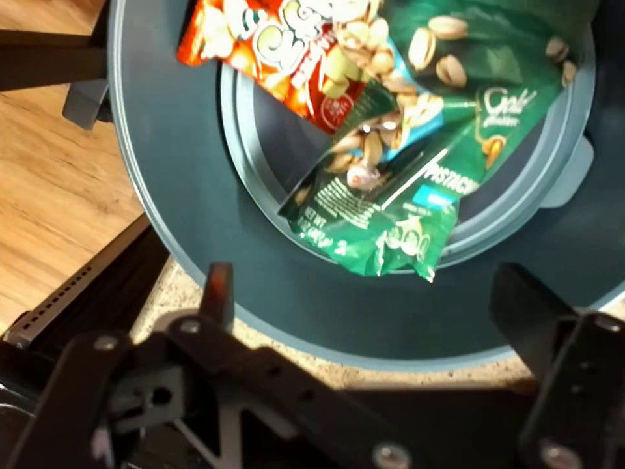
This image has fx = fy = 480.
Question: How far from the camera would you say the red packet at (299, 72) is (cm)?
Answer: approx. 28.8 centimeters

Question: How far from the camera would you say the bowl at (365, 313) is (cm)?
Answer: approx. 29.2 centimeters

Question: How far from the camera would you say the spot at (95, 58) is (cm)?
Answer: approx. 98.1 centimeters

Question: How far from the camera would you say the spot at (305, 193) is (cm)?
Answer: approx. 28.3 centimeters

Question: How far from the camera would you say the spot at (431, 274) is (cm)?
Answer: approx. 29.9 centimeters

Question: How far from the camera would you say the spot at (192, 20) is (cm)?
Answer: approx. 25.9 centimeters

